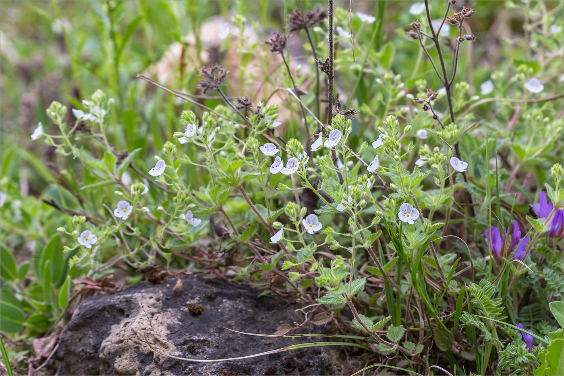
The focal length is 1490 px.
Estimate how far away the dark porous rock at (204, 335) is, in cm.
86.1
